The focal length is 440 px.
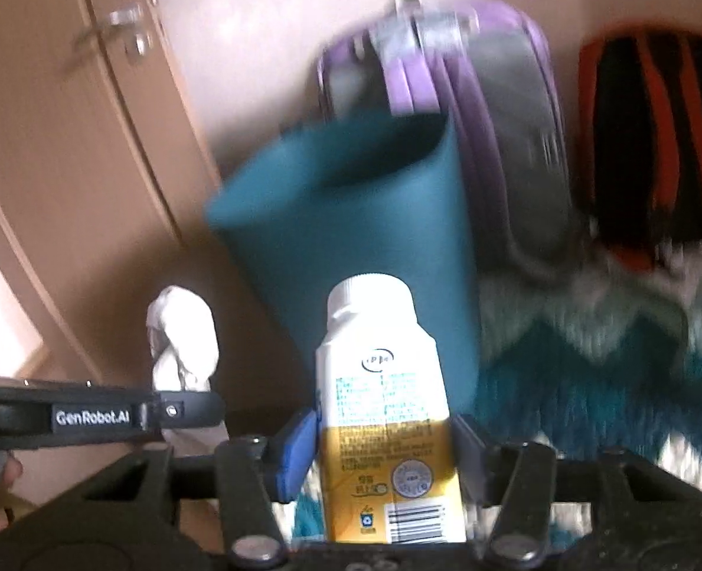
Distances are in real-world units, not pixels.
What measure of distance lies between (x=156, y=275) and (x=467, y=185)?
73.0 centimetres

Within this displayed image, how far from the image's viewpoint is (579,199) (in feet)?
1.895

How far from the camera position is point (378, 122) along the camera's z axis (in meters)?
0.485

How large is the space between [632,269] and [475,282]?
291 mm

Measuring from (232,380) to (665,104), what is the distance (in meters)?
1.112

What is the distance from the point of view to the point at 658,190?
51.1 cm

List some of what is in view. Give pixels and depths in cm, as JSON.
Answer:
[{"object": "purple suitcase", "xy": [457, 93], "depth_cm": 48.1}, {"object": "wooden wardrobe", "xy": [43, 152], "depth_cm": 78.6}]

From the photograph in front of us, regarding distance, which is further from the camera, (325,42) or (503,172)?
(325,42)

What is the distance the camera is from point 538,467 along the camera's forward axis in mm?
76

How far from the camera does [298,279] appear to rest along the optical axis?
363 mm

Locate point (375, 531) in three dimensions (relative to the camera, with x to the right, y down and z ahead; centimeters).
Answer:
(0.6, 6.8, 10.7)

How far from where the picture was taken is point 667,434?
0.340m

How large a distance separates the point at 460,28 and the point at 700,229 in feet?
1.515

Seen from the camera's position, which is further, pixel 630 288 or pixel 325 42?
pixel 325 42

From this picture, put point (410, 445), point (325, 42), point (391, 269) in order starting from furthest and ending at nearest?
point (325, 42) → point (391, 269) → point (410, 445)

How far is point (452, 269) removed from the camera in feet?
1.205

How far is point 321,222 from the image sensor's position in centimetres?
32.1

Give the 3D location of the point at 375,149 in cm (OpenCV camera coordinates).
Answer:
(2.7, -16.1, 50.3)
